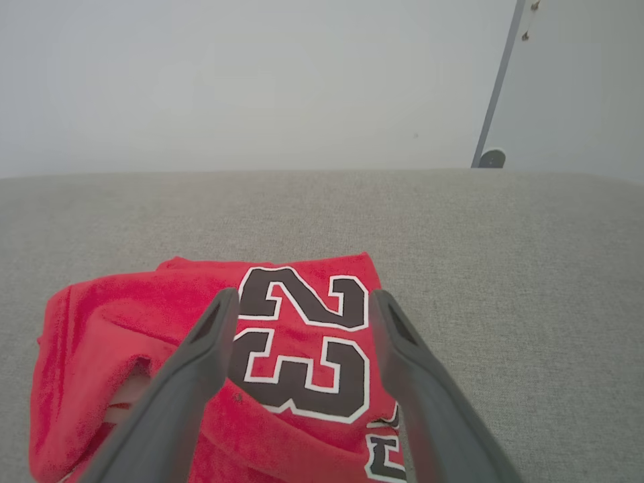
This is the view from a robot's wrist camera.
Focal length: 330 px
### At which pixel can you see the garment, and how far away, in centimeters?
<92, 335>, 18.5 cm

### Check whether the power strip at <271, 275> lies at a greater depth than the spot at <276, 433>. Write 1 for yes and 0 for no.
I can't spot any power strip.

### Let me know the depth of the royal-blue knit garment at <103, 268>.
I don't see any royal-blue knit garment in this image.

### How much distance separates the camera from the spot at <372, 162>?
60.5 cm.

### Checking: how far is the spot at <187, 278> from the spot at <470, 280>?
It's about 21.0 cm.

